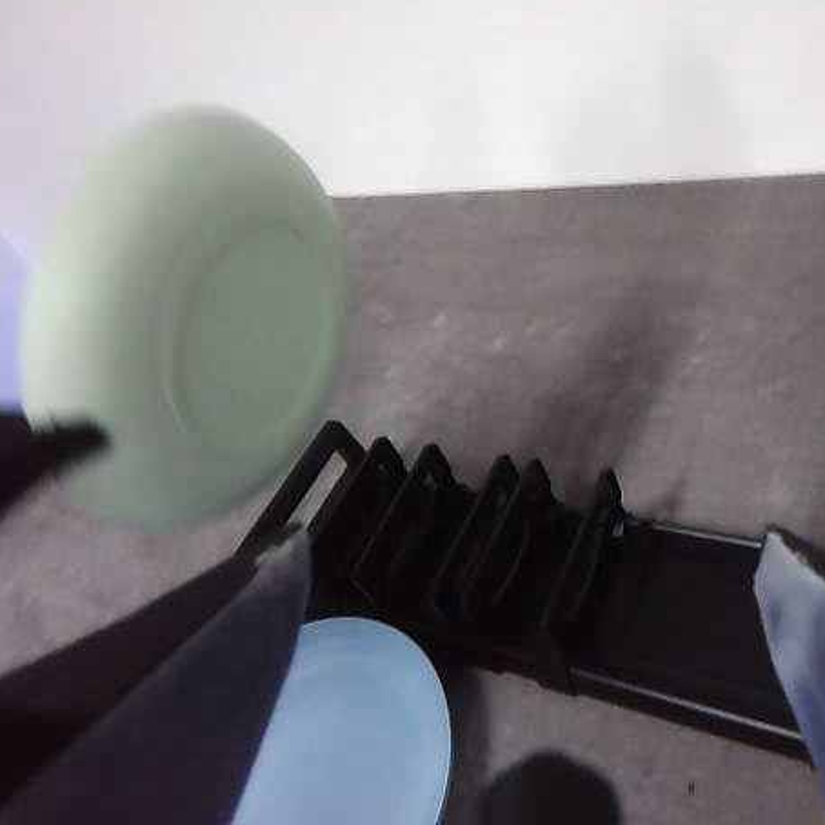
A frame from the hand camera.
Does the rack seen at (x=665, y=615) come after or before the image centre in a right-to-left scan? Answer: Before.
Which side of the photo is the rack seen at (x=665, y=615) on, right or left? Answer: Right.
